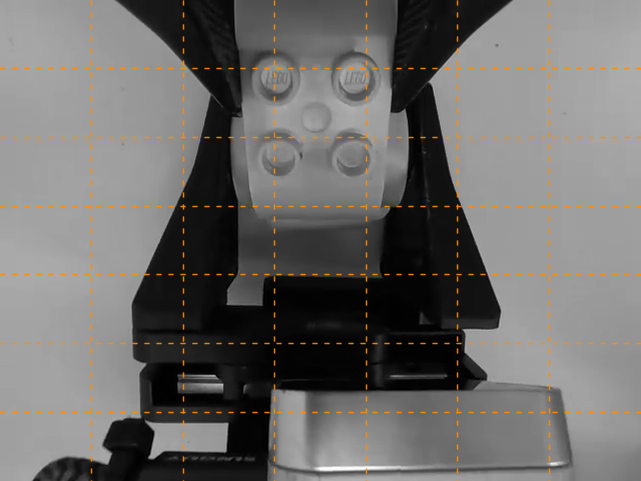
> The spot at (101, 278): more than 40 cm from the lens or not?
No.
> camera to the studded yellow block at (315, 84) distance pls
8.1 cm.
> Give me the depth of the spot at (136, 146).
14.8 cm.
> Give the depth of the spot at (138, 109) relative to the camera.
14.0 cm.
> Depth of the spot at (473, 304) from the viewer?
10.9 cm.
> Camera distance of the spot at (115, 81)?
13.5 cm.
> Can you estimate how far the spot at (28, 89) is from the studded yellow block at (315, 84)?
11.7 cm.
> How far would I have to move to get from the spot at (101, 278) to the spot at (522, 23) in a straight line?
19.6 cm.
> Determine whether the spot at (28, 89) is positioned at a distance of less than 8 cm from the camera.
No.
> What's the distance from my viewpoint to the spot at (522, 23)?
12.8 cm.
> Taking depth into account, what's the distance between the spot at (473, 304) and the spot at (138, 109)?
12.9 cm.
